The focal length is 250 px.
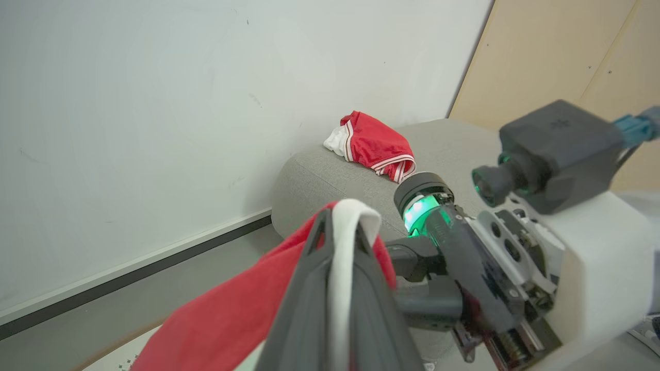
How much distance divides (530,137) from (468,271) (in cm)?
6.8

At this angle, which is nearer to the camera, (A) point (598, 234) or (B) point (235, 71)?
(A) point (598, 234)

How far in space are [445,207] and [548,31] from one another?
1.695 meters

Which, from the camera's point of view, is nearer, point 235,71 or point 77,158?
point 77,158

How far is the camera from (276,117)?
70.7 cm

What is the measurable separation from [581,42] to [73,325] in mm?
2142

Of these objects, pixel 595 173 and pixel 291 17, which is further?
pixel 291 17

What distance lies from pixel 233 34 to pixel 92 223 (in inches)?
19.47

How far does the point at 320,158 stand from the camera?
62.8 centimetres

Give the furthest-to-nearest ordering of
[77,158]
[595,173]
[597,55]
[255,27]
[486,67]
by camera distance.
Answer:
[486,67] > [597,55] > [255,27] > [77,158] > [595,173]

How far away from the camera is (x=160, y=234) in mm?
624

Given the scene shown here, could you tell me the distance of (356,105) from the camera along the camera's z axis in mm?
938

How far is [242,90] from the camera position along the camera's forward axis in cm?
59.7

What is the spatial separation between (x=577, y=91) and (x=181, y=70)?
67.76 inches

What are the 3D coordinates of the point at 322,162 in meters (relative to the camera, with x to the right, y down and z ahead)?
(-0.020, -0.085, 0.617)

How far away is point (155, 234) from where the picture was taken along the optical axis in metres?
0.615

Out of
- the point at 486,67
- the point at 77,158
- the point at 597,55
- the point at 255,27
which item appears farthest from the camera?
the point at 486,67

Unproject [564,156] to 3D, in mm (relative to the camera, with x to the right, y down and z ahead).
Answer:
(79, -14, 83)

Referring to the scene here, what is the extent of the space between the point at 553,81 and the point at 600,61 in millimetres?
195

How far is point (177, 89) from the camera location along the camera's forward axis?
0.499 metres

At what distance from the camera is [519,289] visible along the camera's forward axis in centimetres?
11.3

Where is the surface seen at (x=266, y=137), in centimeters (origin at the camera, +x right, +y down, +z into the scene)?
(-18.3, -16.9, 71.5)

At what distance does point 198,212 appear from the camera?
676 mm
